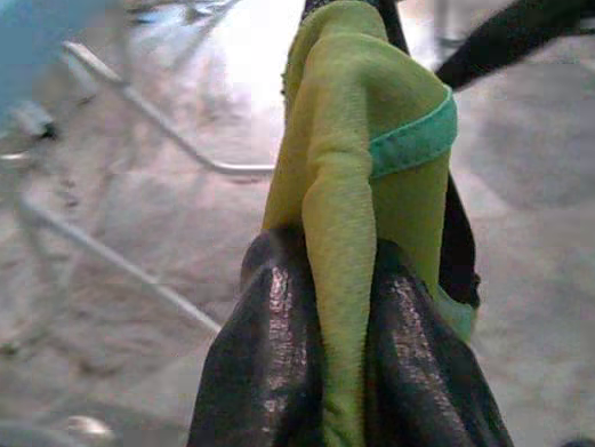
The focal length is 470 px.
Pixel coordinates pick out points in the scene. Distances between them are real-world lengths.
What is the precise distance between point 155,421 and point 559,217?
865 millimetres

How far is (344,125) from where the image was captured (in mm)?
76

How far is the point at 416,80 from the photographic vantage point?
3.38 inches

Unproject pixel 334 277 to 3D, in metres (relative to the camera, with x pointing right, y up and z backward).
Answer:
(0.005, -0.007, -0.064)

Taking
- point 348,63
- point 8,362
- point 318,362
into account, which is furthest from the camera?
point 8,362

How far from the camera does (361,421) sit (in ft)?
0.19

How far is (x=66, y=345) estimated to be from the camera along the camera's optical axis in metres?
0.97

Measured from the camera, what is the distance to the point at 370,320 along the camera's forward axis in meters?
0.06

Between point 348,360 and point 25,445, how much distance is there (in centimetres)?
28.2

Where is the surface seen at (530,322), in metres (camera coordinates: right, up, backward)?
(0.419, -0.179, -0.836)

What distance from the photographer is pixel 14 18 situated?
266 mm

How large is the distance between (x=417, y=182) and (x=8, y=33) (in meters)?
0.28

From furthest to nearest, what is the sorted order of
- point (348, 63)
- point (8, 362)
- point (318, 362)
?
point (8, 362) > point (348, 63) > point (318, 362)

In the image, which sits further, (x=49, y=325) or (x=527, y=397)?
(x=49, y=325)

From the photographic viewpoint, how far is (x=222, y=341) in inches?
2.41

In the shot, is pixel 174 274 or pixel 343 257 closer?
pixel 343 257

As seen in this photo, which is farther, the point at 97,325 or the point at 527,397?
the point at 97,325

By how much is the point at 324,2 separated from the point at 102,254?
0.74 m

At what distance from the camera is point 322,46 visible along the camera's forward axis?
0.09 m

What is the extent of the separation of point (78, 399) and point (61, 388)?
0.05 metres

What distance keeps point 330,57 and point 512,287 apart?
2.924 ft

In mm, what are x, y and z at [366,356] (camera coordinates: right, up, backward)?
(9, -17, -61)

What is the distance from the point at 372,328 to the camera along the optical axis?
0.06m
